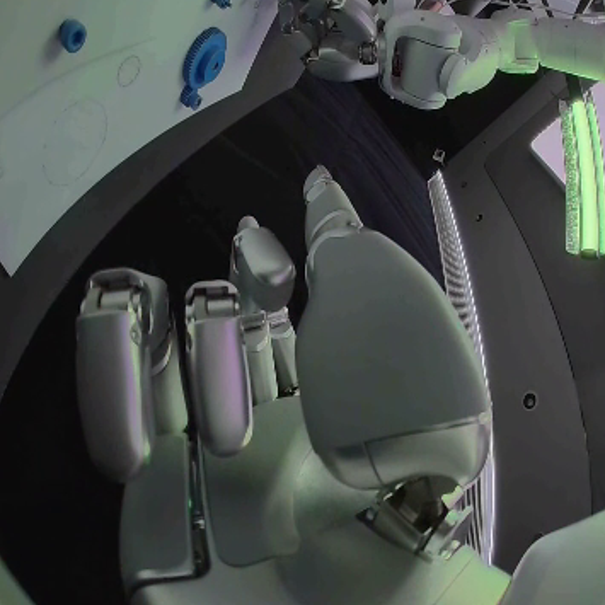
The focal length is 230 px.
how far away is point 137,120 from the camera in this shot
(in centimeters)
Point 137,120 has a depth from the camera of 16.1 cm.
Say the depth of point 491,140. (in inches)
The camera is separated from point 491,140 by 71.8 in.
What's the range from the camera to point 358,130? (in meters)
Point 358,130 is at a depth of 1.745 m.
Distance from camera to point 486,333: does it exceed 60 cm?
yep
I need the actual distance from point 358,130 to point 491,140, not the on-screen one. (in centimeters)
Measured in 3D, the distance from point 358,130 to point 491,140 is 175.3 cm.
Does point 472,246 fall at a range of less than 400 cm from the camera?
yep
